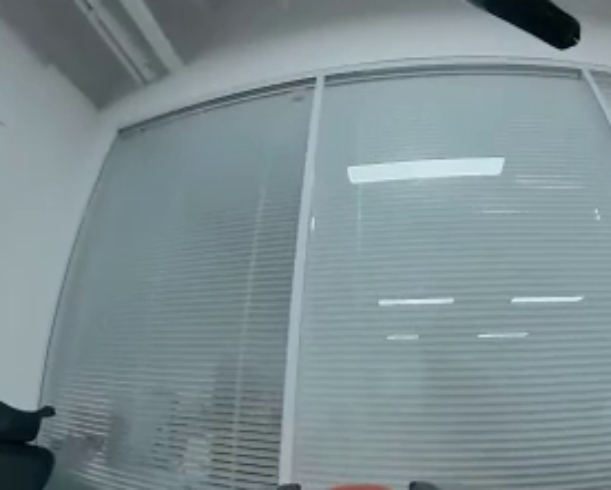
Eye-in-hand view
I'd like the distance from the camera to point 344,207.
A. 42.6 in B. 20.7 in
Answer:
A
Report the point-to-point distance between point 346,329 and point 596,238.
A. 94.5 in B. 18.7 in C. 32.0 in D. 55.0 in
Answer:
C
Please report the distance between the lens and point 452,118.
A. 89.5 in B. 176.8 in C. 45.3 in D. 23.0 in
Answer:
C
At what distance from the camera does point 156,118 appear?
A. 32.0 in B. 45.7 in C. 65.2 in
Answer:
C
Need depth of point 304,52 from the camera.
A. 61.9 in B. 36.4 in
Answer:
A
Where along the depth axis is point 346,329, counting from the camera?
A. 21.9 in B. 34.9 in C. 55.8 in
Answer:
B
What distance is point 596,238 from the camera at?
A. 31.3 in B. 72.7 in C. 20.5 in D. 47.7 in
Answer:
A
